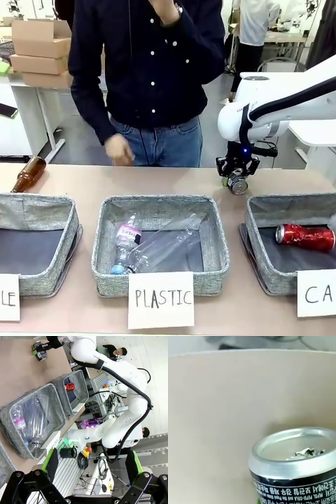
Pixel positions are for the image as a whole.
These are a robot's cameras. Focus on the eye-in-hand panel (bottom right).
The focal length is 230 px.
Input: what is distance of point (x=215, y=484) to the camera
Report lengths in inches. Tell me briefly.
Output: It's roughly 6.1 inches from the lens.
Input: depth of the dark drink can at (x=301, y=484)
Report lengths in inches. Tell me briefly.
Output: I'd estimate 3.5 inches.
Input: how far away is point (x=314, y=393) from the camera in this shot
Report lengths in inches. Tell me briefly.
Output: Roughly 4.9 inches.
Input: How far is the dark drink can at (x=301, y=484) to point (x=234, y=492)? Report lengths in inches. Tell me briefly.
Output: Close to 3.0 inches.
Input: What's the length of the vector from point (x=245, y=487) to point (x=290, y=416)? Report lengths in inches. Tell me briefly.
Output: It's about 2.3 inches.
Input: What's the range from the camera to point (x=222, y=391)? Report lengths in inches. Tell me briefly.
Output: The depth is 5.3 inches.
